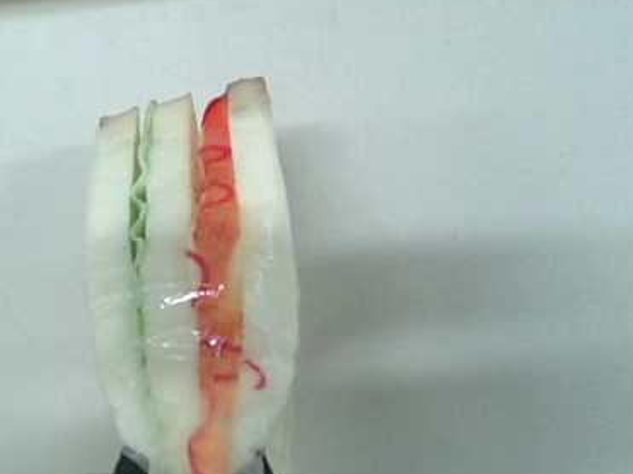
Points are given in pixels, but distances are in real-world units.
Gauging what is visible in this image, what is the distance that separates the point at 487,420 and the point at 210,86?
6.54 inches

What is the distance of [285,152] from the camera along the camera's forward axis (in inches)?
9.58

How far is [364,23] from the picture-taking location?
24.1 centimetres

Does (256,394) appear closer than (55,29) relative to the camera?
Yes

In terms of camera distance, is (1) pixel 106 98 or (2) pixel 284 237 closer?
(2) pixel 284 237

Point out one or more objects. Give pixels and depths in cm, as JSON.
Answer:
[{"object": "sandwich", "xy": [193, 346], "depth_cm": 13.0}, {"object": "tray", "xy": [521, 161], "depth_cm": 25.5}]

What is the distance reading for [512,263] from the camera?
259mm

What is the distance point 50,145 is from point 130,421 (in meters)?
0.140

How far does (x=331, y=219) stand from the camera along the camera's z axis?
9.77 inches

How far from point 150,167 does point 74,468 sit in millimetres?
158

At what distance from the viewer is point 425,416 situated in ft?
0.859

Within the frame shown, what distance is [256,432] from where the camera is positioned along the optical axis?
127mm

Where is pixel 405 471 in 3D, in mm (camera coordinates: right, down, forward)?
(34, 92, 263)

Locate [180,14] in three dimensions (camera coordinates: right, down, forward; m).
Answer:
(-0.049, -0.080, 0.233)

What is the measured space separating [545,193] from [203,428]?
17.8 centimetres

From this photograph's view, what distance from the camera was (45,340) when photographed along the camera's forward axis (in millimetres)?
240

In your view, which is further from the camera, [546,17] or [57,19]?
[546,17]

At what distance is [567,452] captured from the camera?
271 millimetres
